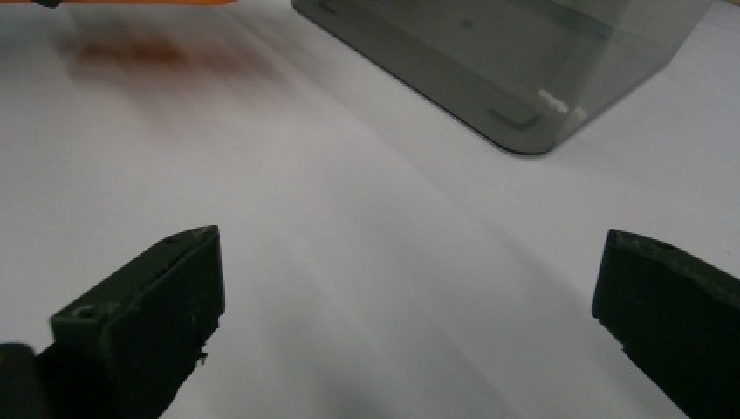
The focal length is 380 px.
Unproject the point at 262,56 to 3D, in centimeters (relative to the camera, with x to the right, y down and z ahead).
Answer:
(-7.0, -9.9, 24.6)

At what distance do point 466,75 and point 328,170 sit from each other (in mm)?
110

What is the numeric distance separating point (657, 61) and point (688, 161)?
71 mm

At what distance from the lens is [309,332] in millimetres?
137

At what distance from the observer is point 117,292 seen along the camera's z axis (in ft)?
0.20

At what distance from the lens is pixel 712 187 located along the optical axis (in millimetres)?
178

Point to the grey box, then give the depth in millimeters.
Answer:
[487,60], 240 millimeters

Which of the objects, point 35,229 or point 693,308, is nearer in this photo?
point 693,308

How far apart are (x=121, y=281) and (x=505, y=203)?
15.1cm

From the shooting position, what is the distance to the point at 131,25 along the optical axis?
274mm

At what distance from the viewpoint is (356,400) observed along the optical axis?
12.3 centimetres

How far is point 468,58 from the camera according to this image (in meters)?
0.24

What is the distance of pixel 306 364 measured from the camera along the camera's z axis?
0.426 feet

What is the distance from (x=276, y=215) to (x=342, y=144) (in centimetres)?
5.3

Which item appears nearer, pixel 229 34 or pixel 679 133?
pixel 679 133

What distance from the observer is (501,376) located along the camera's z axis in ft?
0.42

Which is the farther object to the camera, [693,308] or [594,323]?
[594,323]

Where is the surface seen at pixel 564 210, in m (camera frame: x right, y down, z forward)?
(0.088, 0.001, 0.170)
